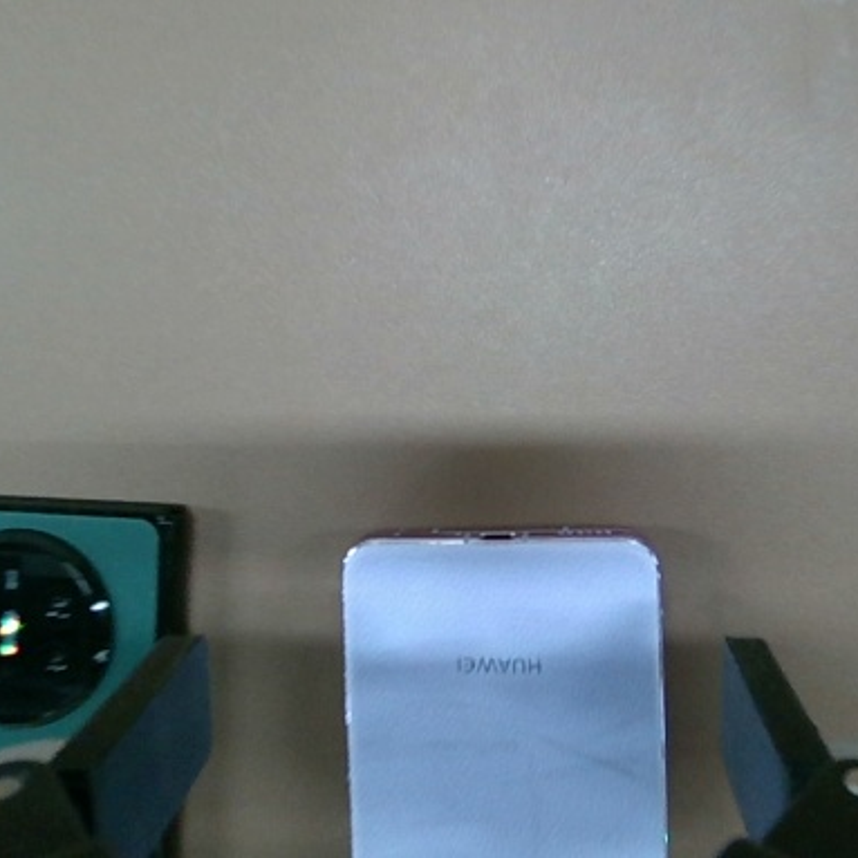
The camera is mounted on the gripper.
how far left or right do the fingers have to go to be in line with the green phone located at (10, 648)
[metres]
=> The side offset from the fingertips to the green phone located at (10, 648) works out to 0.111 m left.
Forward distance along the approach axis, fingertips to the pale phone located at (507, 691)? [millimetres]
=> Moving straight along its axis, the tool tip reaches the level of the pale phone located at (507, 691) after 18 mm.
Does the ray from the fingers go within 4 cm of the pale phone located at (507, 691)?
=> Yes
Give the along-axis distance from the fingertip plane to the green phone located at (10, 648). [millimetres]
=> The green phone located at (10, 648) lies ahead of the gripper tips, along the gripper axis, by 39 mm.
